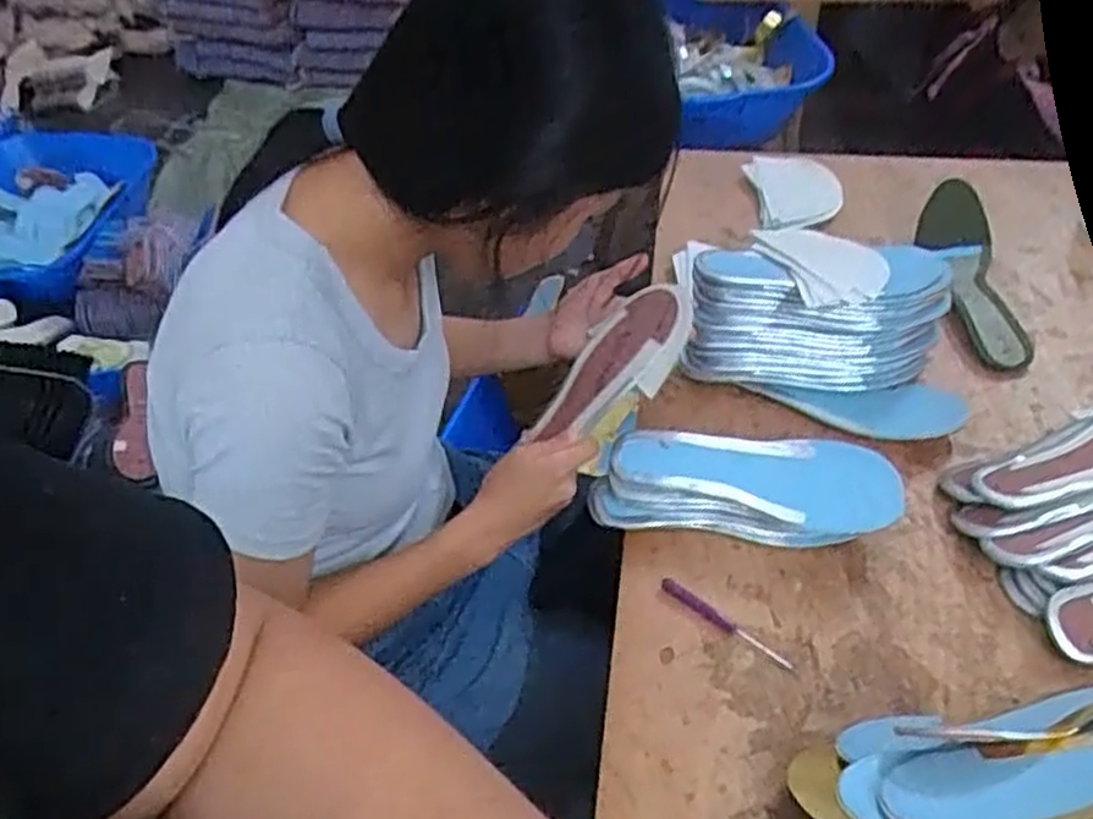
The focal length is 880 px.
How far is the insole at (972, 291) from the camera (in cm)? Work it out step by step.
Edges: (937, 185), (1004, 373)
Real size parallel to the image plane: about 22.2 cm
Size in pixels = sqrt((1004 - 937)^2 + (373 - 185)^2) = 200 px
Depth = focal length * real size / size in pixels = 880 * 22.2 / 200 = 97.7 cm
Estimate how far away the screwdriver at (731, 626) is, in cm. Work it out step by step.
Edges: (661, 581), (793, 671)
Real size parallel to the image plane: about 13.5 cm
Size in pixels = sqrt((793 - 661)^2 + (671 - 581)^2) = 160 px
Depth = focal length * real size / size in pixels = 880 * 13.5 / 160 = 74.2 cm
